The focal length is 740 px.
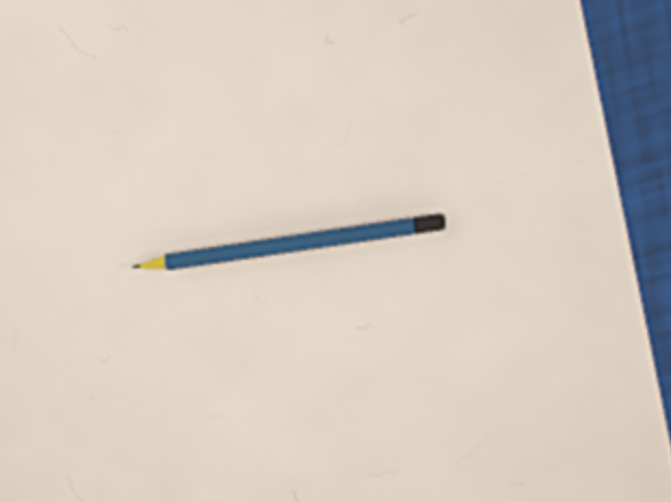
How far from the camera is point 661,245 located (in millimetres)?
327

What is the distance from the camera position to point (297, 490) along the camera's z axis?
0.354 metres

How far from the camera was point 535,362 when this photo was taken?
1.109ft

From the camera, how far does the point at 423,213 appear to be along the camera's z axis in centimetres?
31.7

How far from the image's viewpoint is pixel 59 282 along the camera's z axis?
321 millimetres

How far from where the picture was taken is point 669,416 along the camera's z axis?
35.0 centimetres

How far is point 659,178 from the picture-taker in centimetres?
31.9

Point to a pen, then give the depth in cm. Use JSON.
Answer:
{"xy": [297, 243], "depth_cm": 31.2}
